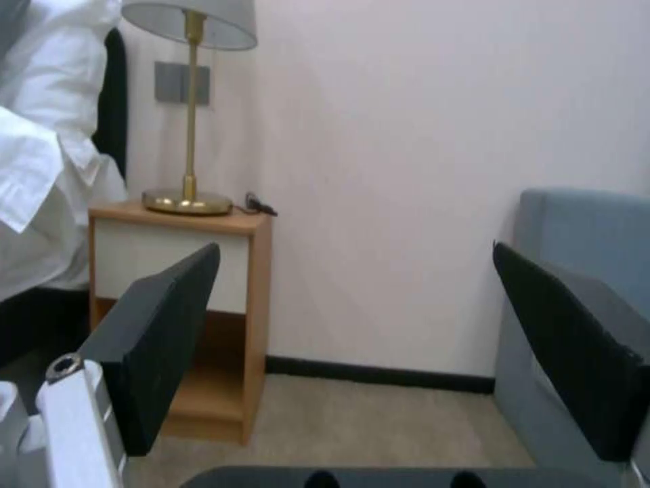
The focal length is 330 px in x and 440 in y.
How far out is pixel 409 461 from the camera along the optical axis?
899 mm

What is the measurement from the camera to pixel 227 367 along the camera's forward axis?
1.06 meters

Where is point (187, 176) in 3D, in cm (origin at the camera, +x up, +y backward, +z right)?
(14.4, -90.2, -37.7)

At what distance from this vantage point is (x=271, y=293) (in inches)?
45.89

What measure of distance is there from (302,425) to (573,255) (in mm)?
887

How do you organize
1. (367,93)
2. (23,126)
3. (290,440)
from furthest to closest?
(367,93), (290,440), (23,126)

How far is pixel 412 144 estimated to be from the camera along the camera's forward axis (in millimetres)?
1108

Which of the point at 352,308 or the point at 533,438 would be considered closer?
the point at 533,438

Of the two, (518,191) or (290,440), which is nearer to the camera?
(290,440)

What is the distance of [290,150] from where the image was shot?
110.6 centimetres

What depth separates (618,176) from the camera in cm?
112.8

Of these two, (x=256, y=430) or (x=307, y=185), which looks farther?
(x=307, y=185)

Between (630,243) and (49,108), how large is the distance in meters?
1.62

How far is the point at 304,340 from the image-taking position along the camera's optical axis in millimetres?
1189

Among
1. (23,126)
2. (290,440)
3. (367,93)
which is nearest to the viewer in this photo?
(23,126)

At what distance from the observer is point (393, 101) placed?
109.0 cm

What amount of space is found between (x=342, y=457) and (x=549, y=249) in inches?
29.77

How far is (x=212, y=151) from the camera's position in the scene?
1102 mm

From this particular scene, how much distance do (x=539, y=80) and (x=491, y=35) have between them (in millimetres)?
197

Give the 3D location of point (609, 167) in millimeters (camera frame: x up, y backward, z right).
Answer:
(203, -1124, 957)

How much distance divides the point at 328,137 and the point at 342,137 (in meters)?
0.05

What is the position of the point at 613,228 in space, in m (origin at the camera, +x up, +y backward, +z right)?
(0.043, -0.977, 0.845)

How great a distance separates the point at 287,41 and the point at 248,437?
0.90 meters
